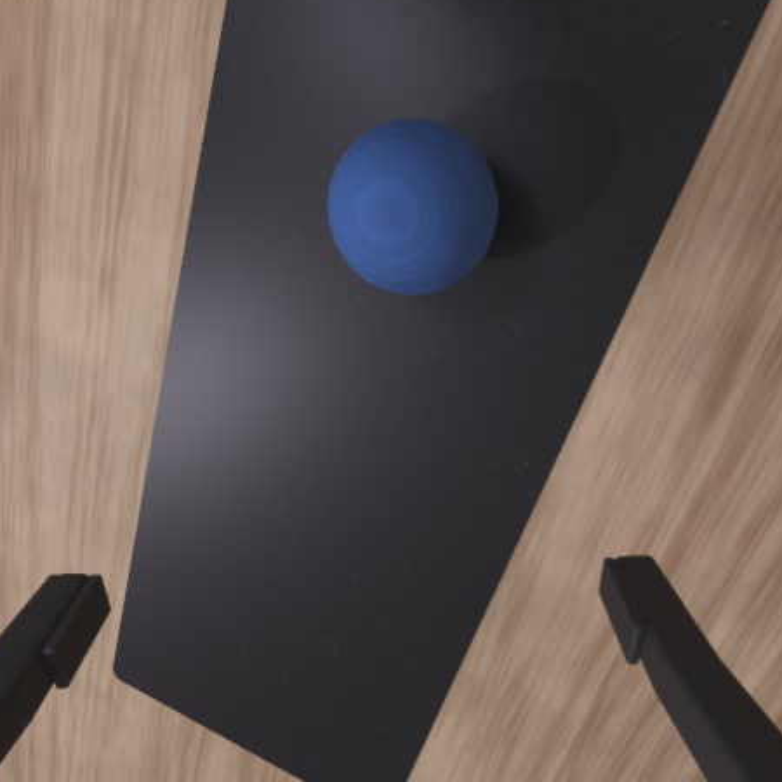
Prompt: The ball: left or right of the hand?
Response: Right

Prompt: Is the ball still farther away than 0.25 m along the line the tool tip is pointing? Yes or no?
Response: No

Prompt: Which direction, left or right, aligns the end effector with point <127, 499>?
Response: Left

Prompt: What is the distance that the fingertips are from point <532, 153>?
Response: ~0.189 m

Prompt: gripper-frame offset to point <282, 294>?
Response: 0.049 m left, then 0.009 m up, then 0.188 m forward

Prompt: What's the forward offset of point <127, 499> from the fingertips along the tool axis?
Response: ~0.208 m

